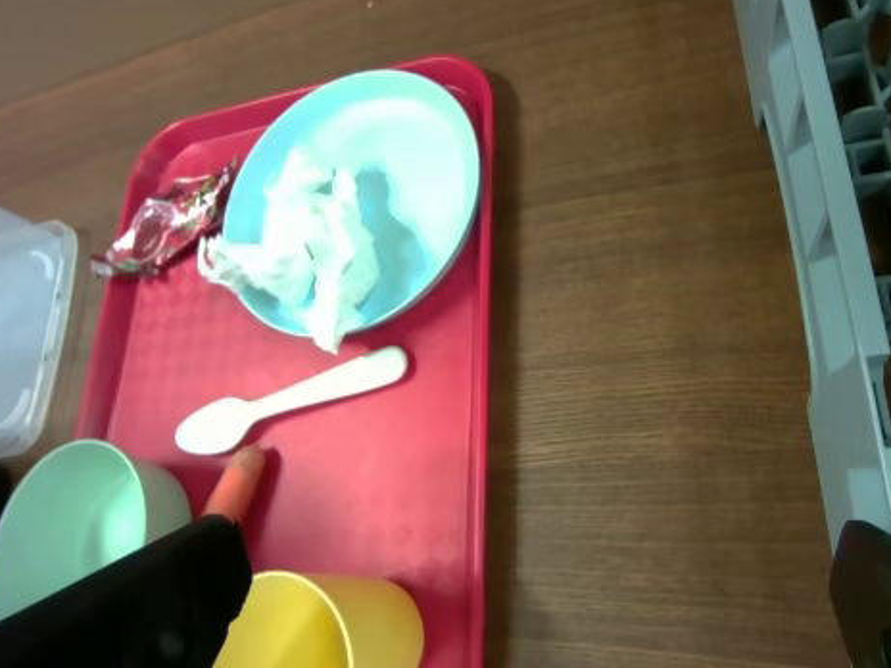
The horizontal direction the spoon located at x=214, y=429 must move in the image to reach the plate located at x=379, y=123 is right.
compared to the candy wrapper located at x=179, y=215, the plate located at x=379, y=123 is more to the right in this shot.
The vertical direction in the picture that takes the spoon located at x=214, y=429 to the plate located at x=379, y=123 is up.
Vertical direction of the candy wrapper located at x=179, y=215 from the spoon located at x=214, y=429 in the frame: up
